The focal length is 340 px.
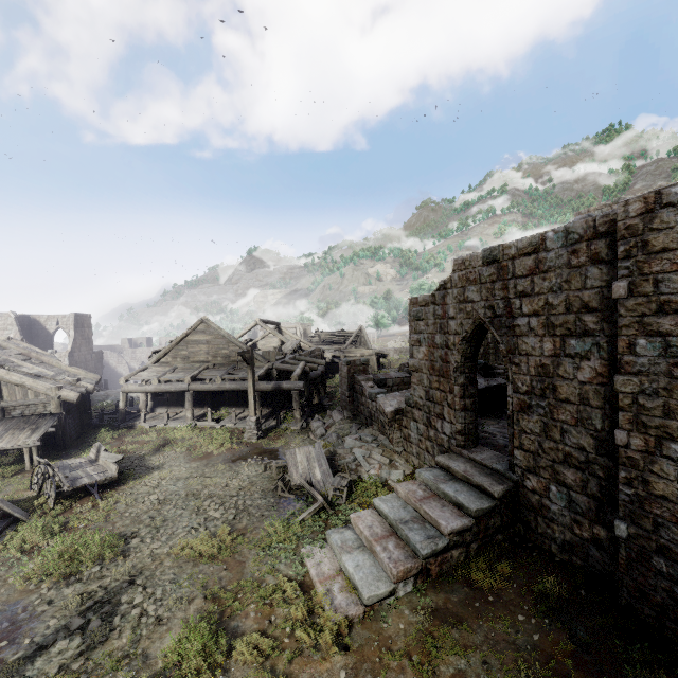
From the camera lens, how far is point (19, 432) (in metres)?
15.4

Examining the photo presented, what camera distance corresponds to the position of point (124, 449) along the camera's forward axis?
16.9 metres

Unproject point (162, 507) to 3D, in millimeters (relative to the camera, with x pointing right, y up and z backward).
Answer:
(-5866, -5619, -11273)

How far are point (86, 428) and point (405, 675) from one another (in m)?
21.5

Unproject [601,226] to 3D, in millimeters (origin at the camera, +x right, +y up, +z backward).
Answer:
(5021, 2161, -6492)

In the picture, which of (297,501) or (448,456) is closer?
(448,456)

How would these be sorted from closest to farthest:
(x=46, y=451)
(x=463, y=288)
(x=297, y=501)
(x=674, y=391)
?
(x=674, y=391) < (x=463, y=288) < (x=297, y=501) < (x=46, y=451)

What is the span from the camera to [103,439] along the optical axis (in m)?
18.5

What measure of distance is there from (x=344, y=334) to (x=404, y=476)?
124 feet

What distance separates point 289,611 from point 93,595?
14.8 feet

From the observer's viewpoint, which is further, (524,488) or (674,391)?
(524,488)

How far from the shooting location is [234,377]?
66.5ft

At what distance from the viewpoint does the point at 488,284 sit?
30.0ft

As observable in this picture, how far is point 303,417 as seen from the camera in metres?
20.1

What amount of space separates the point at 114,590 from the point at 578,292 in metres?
12.1

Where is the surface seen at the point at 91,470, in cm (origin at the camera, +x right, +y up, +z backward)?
(-950, -506, -1302)

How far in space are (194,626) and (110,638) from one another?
1.54 m

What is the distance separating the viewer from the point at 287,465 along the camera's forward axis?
1298cm

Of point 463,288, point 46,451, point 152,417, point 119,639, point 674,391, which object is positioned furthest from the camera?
point 152,417

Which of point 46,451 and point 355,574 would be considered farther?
point 46,451

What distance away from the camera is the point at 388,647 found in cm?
638

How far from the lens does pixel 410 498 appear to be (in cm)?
923

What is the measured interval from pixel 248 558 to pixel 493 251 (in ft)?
33.4
